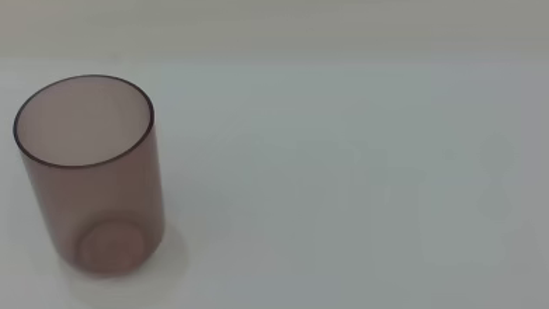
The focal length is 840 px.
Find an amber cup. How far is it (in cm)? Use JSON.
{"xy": [84, 134], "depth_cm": 44.9}
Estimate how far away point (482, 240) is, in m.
0.46
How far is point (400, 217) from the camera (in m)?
0.48
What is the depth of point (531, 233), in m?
0.47
